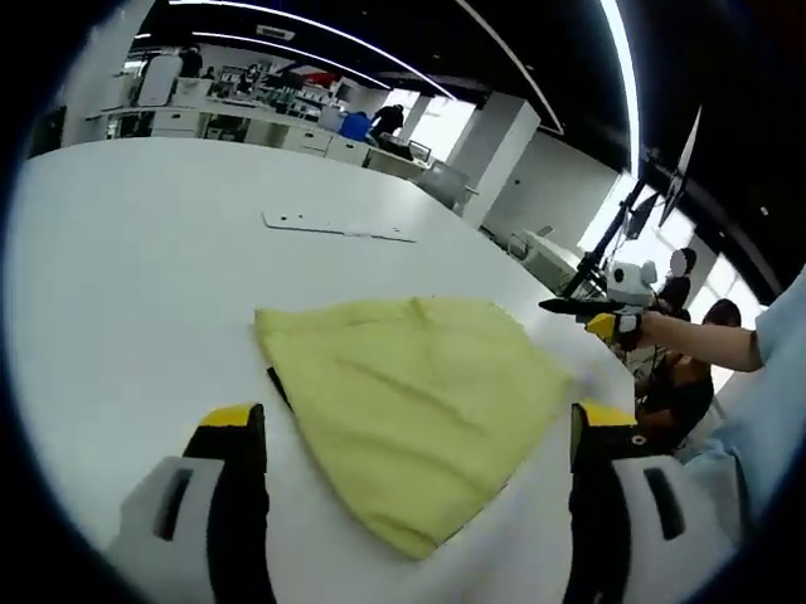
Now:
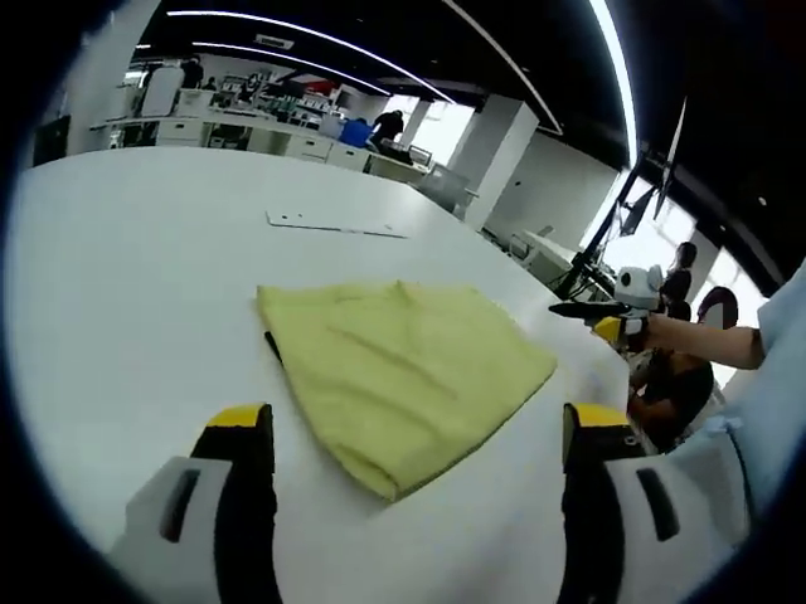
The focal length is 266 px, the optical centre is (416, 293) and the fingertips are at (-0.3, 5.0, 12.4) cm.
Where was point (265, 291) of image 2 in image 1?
[264, 316]
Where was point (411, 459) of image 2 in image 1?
[436, 512]
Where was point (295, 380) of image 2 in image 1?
[306, 427]
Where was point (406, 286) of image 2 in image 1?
[421, 303]
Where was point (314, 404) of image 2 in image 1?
[328, 455]
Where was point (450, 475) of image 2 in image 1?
[473, 521]
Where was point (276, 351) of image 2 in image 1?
[282, 392]
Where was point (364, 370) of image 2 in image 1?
[382, 411]
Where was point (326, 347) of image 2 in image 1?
[337, 384]
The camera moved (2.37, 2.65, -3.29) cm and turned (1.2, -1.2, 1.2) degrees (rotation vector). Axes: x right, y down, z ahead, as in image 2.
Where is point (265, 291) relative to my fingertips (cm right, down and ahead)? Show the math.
Same point in image 1: (264, 316)
Lens distortion: too large to triangulate
Estimated depth: about 22.6 cm
Right of the camera: about -14.5 cm
Down from the camera: about -0.3 cm
From the fingertips = (right, down, depth) - fingertips = (-14.5, -0.3, 22.6) - (-0.3, 5.0, 12.4) = (-14.2, -5.3, 10.2) cm
Would the fingertips close on that exact spot? no
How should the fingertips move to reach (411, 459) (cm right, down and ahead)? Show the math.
Same point in image 1: (436, 512)
Lens distortion: too large to triangulate
Estimated depth: about 16.2 cm
Right of the camera: about -0.4 cm
Down from the camera: about 11.8 cm
From the fingertips = (right, down, depth) - fingertips = (-0.4, 11.8, 16.2) - (-0.3, 5.0, 12.4) = (-0.1, 6.8, 3.8) cm
Would the fingertips close on that exact spot? no
